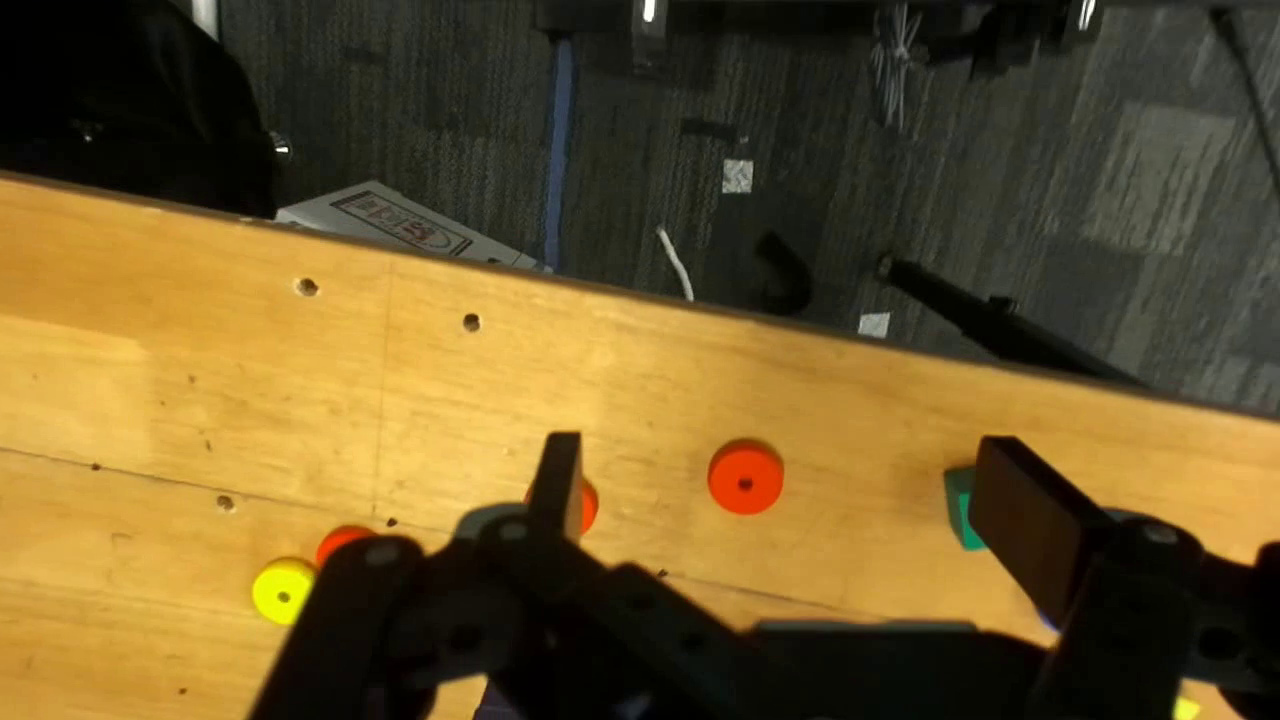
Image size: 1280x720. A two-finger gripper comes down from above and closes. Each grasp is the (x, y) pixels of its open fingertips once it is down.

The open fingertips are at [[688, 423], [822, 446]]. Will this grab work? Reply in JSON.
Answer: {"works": false, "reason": "slips"}

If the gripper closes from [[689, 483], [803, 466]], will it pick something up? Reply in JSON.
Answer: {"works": true}

